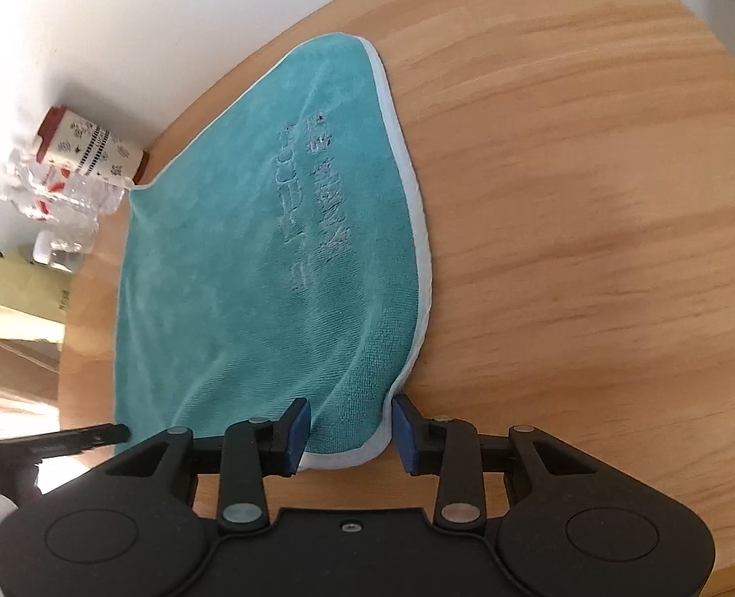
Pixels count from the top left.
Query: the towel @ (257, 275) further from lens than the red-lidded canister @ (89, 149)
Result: No
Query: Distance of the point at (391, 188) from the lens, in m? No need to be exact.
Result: Looks like 0.19 m.
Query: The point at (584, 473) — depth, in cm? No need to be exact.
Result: Approximately 7 cm.
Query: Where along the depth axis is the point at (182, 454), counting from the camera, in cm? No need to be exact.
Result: I'd say 7 cm.
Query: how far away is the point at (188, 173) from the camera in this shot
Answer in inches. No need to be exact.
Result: About 13 in from the camera.
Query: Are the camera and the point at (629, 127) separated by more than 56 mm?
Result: Yes
